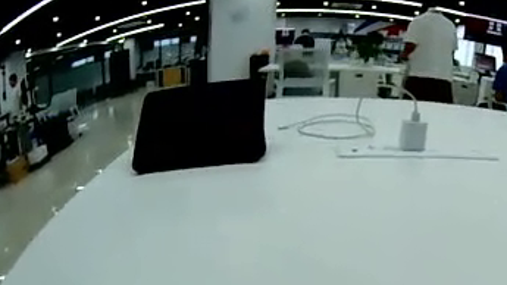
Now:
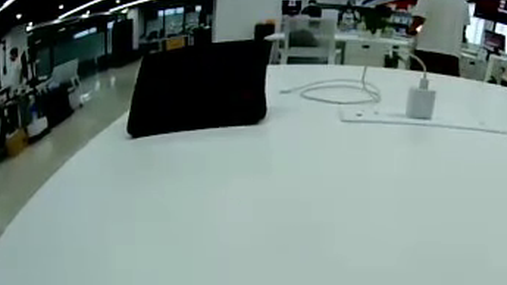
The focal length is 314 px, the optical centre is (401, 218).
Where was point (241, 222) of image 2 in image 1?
[248, 259]
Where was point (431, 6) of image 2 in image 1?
[421, 32]
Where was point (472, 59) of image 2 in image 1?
[464, 82]
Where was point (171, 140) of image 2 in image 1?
[175, 178]
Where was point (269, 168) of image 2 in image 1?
[271, 206]
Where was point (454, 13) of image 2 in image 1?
[444, 39]
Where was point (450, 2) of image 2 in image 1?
[439, 27]
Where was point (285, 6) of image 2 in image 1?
[279, 36]
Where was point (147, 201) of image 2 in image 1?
[157, 239]
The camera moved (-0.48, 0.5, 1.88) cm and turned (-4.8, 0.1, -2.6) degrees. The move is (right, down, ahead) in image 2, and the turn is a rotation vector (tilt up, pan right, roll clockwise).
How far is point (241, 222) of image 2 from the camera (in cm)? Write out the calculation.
Same point in image 1: (248, 259)
Lens distortion: too large to triangulate
Estimated depth ≈ 22.4 cm
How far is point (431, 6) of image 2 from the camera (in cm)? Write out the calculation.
Same point in image 1: (421, 32)
Lens distortion: too large to triangulate
Estimated depth ≈ 252.7 cm
